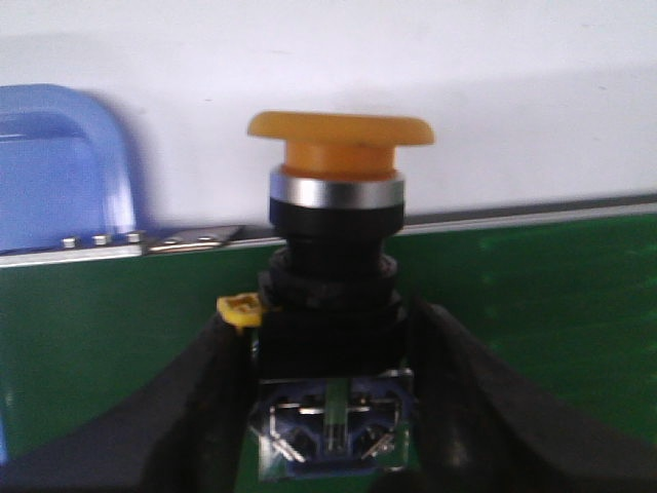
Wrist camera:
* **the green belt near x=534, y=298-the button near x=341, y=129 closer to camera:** button
